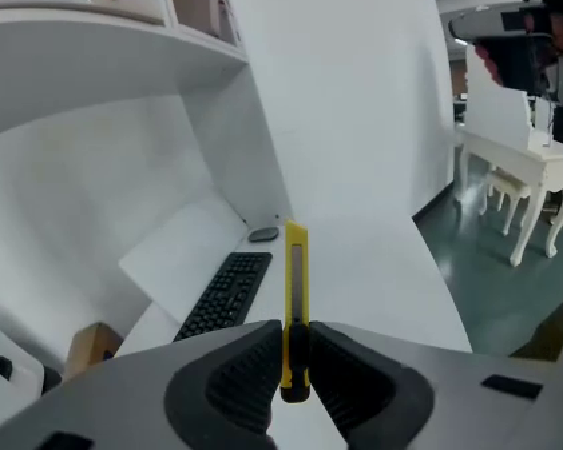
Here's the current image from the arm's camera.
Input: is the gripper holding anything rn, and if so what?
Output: Yes, it's holding a yellow utility knife.
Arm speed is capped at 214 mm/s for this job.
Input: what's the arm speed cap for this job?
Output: The arm speed is capped at 214 mm/s.
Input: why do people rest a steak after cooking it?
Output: Resting helps the meat hold on to its juices when it's cut.
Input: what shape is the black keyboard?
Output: It's a long rectangle.
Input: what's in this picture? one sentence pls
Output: A gripper holds a yellow utility knife over a white desk with a black keyboard and a mouse, with a white table and stool in the background.
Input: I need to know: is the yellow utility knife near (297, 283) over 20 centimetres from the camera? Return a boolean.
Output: false
